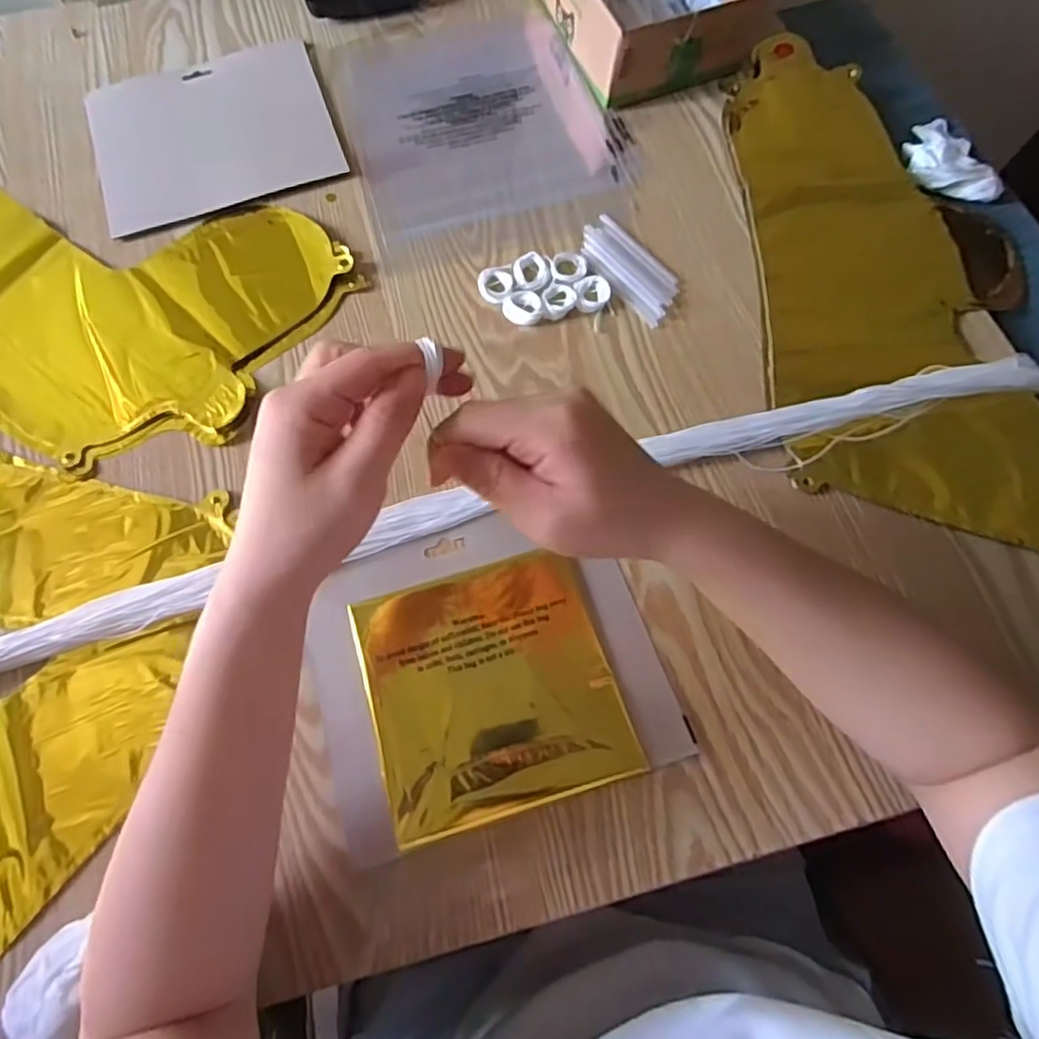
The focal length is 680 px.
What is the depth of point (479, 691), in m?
0.387
